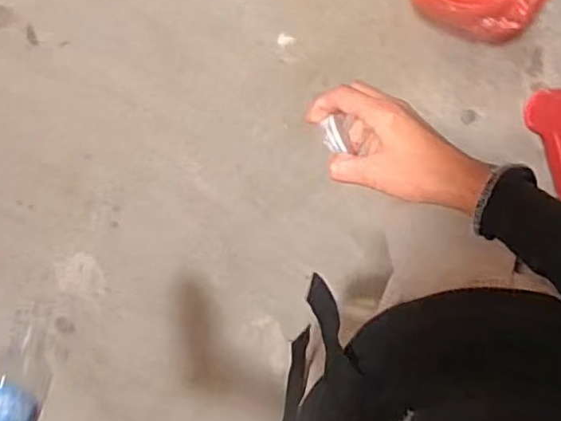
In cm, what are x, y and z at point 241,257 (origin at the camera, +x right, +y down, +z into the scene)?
(-8.3, 9.9, 141.3)

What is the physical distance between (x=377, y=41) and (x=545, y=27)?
36.3cm

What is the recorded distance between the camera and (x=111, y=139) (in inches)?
55.61

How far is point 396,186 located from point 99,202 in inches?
44.61

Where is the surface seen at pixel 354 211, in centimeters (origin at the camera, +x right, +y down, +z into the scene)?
(16.6, -0.4, 133.2)

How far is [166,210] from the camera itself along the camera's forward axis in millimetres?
1428

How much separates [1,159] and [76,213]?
23.3cm

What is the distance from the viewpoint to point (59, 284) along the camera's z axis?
1515mm

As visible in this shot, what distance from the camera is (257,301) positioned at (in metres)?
1.415

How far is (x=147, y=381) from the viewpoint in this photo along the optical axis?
1.518 metres

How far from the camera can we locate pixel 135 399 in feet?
5.014

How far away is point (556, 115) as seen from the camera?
3.911ft

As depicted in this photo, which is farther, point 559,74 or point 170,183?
point 170,183

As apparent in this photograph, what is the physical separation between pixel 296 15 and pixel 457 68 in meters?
0.375

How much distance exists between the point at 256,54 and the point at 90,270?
64.6 cm

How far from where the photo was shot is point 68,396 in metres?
1.546

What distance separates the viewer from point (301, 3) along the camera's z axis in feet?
4.250

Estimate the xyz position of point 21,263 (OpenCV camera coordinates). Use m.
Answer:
(-0.614, 0.115, 1.530)

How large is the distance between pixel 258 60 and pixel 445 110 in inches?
17.00
